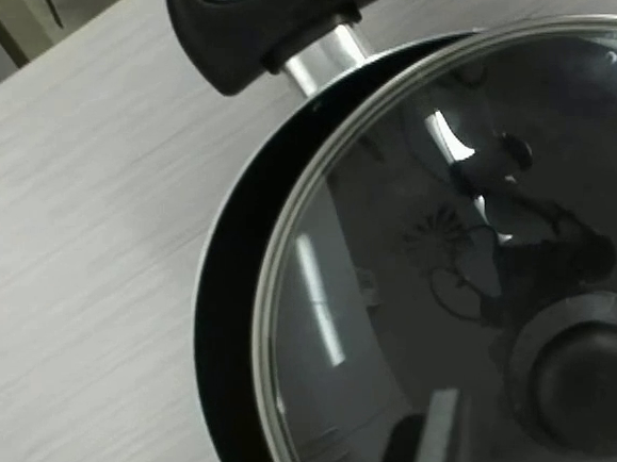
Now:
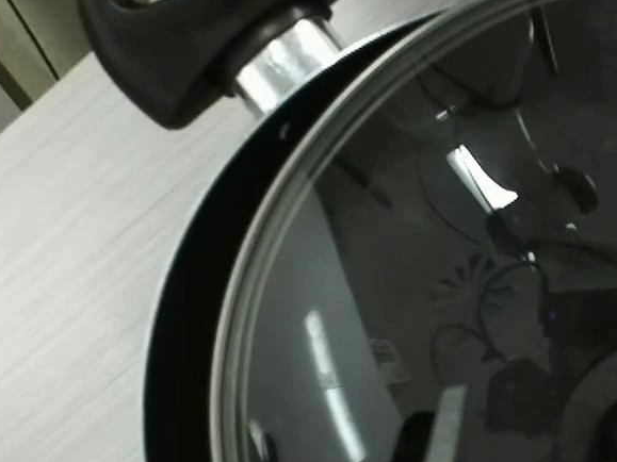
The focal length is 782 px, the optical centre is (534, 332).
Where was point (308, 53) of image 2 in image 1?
[345, 50]
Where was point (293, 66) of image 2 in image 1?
[329, 57]
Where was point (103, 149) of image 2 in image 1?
[131, 82]
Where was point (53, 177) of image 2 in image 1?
[84, 101]
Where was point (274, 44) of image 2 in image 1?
[318, 41]
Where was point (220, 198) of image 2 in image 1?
[269, 156]
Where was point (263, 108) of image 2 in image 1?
[306, 90]
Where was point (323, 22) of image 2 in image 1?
[354, 25]
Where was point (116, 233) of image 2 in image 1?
[139, 155]
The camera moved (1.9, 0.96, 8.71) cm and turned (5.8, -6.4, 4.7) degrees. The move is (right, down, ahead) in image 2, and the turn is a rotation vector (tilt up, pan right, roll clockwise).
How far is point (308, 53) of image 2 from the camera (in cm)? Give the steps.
Same point in image 1: (345, 50)
Lens distortion: small
Corrected for the turn = (345, 50) rotated by (-5.8, 6.4, -4.7) degrees = (421, 153)
Parallax in x = 421 − 308 = 113 px
Pixels from centre = 421 − 534 = -113 px
Depth = (focal length × move right − pixels from centre × move ahead) ÷ parallax = (782 × 1.9 − (-113) × 8.71) ÷ 113 = (1485.8 − (-984.23)) ÷ 113 = 2470.03 ÷ 113 = 21.9 cm
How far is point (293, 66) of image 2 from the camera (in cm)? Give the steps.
Same point in image 1: (329, 57)
Lens distortion: small
Corrected for the turn = (329, 57) rotated by (-5.8, 6.4, -4.7) degrees = (407, 162)
Parallax in x = 407 − 293 = 114 px
Pixels from centre = 407 − 534 = -127 px
Depth = (focal length × move right − pixels from centre × move ahead) ÷ parallax = (782 × 1.9 − (-127) × 8.71) ÷ 114 = (1485.8 − (-1106.17)) ÷ 114 = 2591.97 ÷ 114 = 22.7 cm
